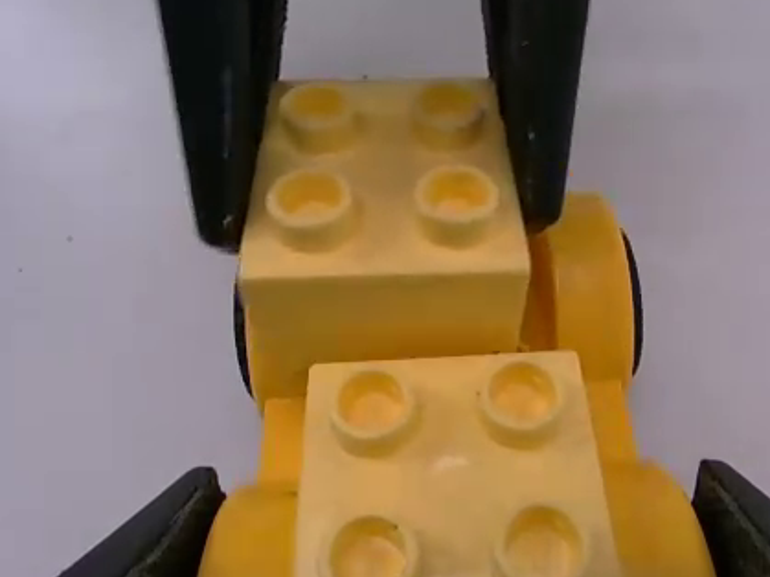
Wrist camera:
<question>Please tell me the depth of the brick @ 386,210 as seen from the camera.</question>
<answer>8.5cm</answer>
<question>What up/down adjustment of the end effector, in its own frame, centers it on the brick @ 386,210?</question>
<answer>Up by 3.9cm</answer>
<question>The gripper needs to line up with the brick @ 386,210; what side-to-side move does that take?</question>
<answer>Left by 0.9cm</answer>
